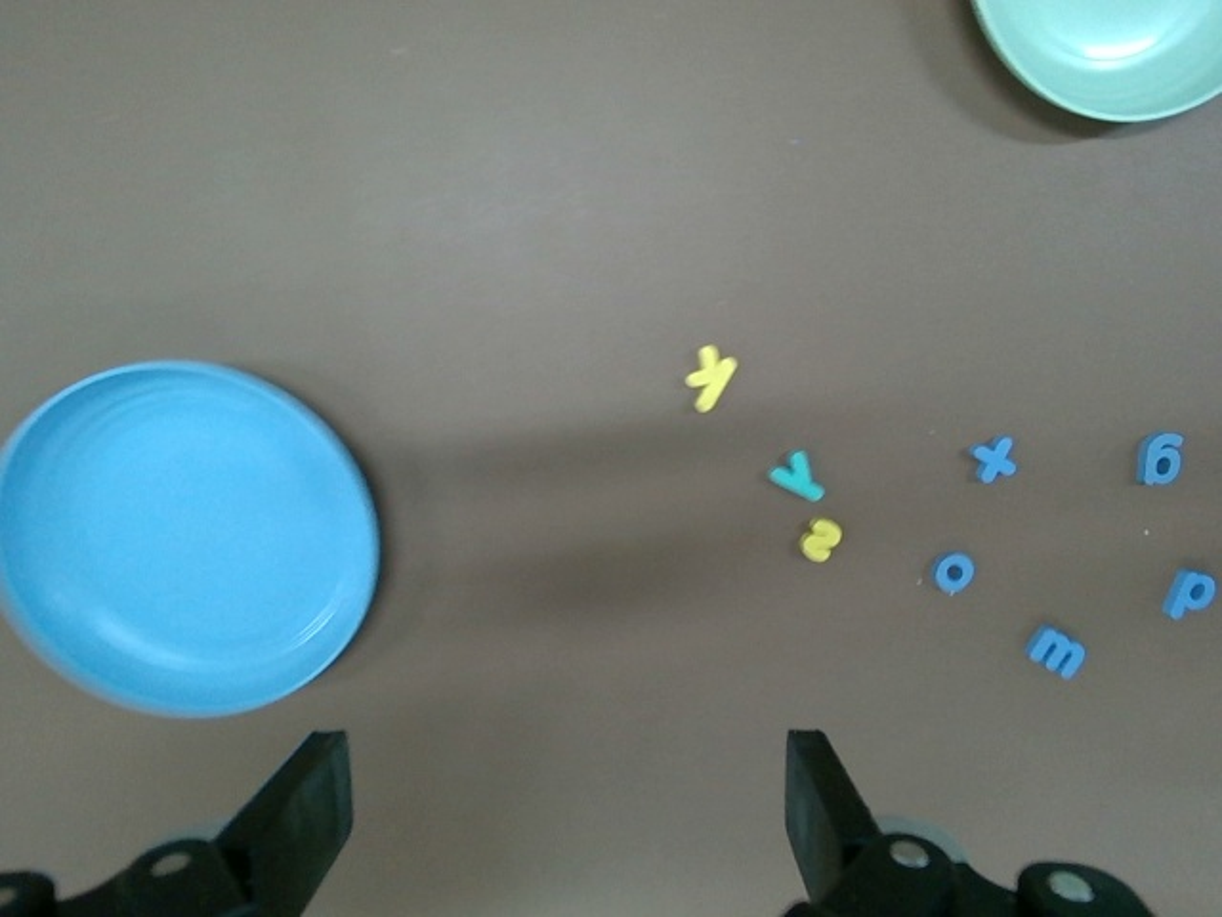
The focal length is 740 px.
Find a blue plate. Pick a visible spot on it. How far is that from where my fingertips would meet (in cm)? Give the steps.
Where the fingertips would meet: at (570, 746), depth: about 16.4 cm
Blue plate: at (188, 524), depth: about 40.9 cm
Forward = object depth - fingertip depth = 40.9 - 16.4 = 24.5 cm
Right of the fingertips: about -22.8 cm
Down from the fingertips: about -3.0 cm
Total distance = sqrt(forward^2 + right^2 + down^2) = sqrt(24.5^2 + (-22.8)^2 + (-3.0)^2) = 33.6 cm
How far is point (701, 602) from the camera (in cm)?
45.8
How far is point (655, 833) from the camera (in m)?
0.488
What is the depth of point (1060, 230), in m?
0.434
